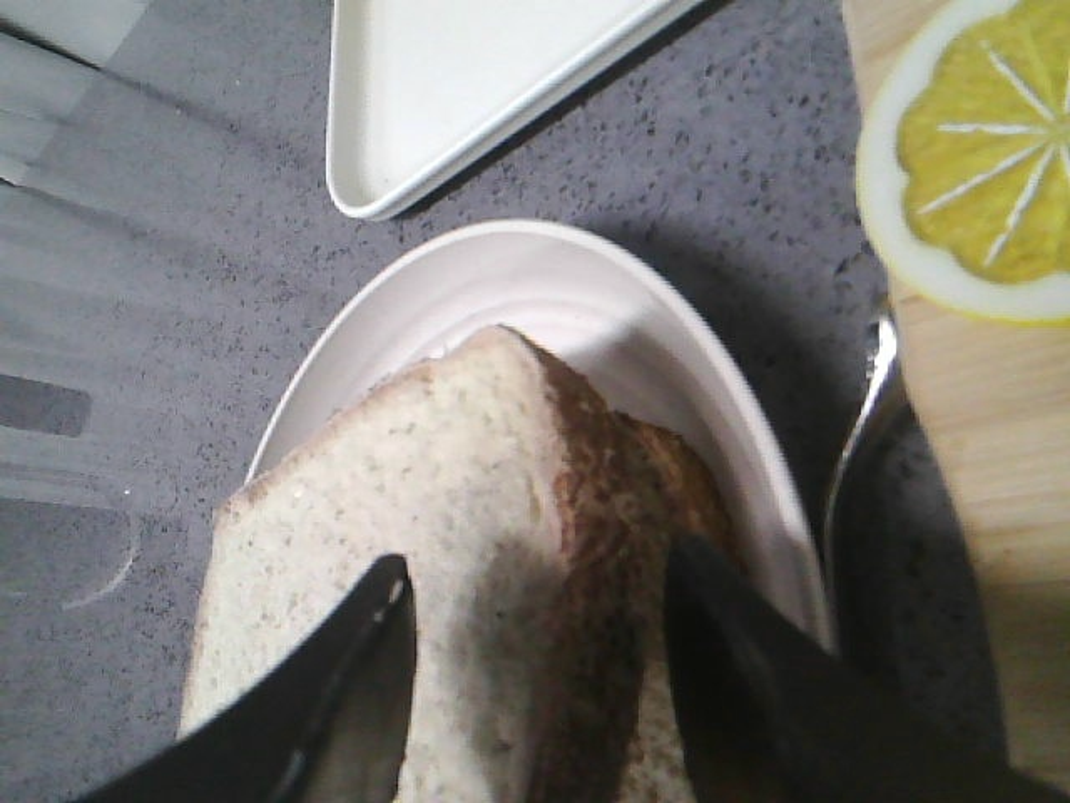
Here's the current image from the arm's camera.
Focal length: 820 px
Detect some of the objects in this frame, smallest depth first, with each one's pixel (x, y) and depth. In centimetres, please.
1. wooden cutting board: [992, 400], 11.8 cm
2. yellow lemon slice: [963, 169], 12.6 cm
3. metal spoon: [886, 397], 13.4 cm
4. white plate: [582, 296], 18.3 cm
5. white tray: [420, 91], 28.6 cm

